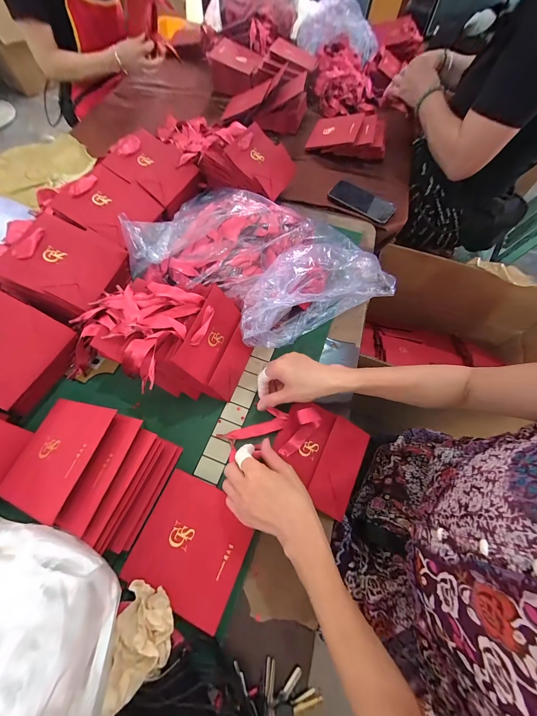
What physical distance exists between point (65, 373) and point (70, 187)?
0.34 m

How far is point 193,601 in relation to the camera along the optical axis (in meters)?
0.33

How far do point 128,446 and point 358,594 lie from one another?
42.7 cm

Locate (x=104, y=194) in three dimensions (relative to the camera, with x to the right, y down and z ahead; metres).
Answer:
(-0.316, -0.315, 0.516)

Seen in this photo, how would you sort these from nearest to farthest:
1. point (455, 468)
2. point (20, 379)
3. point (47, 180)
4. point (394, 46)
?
point (455, 468) → point (20, 379) → point (47, 180) → point (394, 46)

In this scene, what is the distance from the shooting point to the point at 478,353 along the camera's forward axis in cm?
92.5

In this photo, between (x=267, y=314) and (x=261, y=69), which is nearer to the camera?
(x=267, y=314)

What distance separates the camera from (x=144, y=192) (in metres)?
0.53

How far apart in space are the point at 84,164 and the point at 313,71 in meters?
0.75

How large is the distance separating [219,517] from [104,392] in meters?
0.28

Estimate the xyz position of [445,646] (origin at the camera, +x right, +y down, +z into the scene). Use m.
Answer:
(0.169, 0.275, 0.255)

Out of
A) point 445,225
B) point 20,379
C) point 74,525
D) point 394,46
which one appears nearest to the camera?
point 74,525

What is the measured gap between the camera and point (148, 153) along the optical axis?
0.56 metres

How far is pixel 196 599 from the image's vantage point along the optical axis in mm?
330

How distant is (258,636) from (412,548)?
0.724 feet

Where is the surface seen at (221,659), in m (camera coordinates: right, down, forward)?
(-0.055, 0.355, 0.315)

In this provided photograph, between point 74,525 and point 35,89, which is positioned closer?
point 74,525

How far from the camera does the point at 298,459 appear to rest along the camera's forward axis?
408 millimetres

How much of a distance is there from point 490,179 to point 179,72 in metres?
1.04

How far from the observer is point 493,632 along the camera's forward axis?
0.20 meters

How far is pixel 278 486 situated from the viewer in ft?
1.01

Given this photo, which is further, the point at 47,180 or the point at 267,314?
the point at 47,180

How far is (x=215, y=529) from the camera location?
0.37 meters
